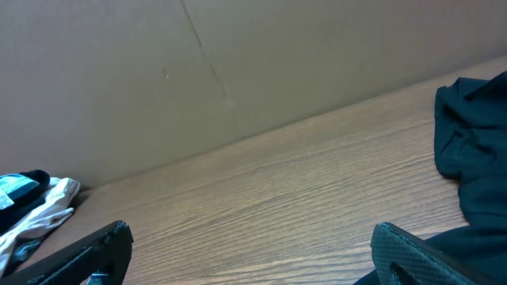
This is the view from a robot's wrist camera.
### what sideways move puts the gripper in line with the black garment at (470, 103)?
right by 32.2 cm

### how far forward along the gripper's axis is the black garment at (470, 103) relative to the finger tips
29.6 cm

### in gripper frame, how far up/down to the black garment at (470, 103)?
down by 3.3 cm

